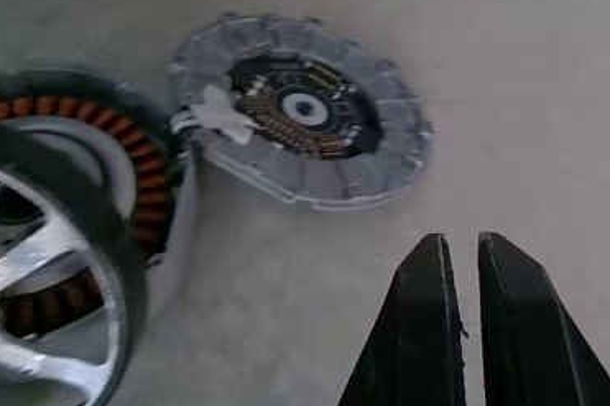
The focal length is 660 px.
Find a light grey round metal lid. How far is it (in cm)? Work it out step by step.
Pixel: (332, 137)
Edges: (179, 46), (418, 174)
Span in the image = √((418 − 179)² + (174 − 46)²) = 271 px
True span ≈ 9.2 cm
Depth = focal length × true span / span in the image = 660 × 9.2 / 271 = 22.4 cm
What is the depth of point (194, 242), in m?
0.207
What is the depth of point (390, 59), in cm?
27.1
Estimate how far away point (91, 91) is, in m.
0.209
